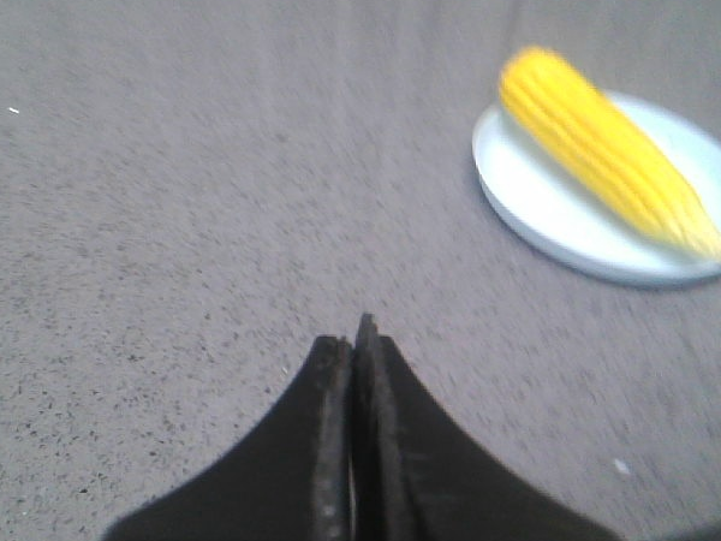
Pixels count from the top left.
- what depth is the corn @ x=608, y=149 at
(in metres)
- Approximately 0.360 m
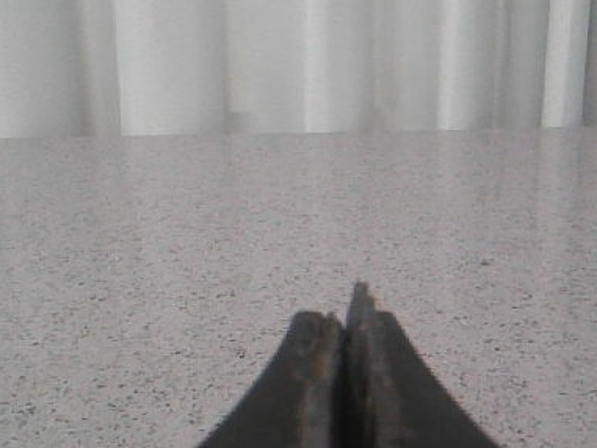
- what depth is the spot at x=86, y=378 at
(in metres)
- Approximately 0.332 m
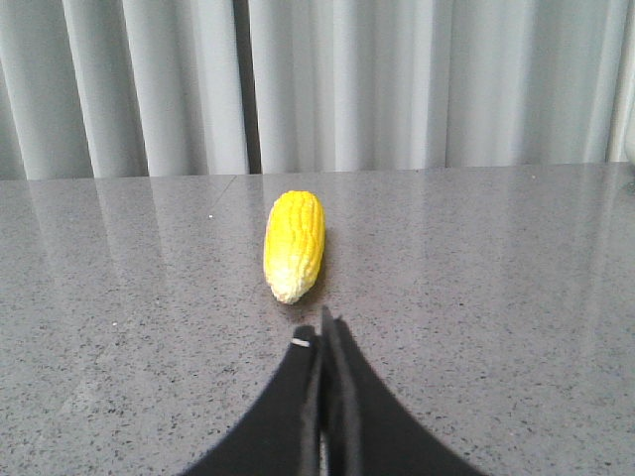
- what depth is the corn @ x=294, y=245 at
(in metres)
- Approximately 0.361 m
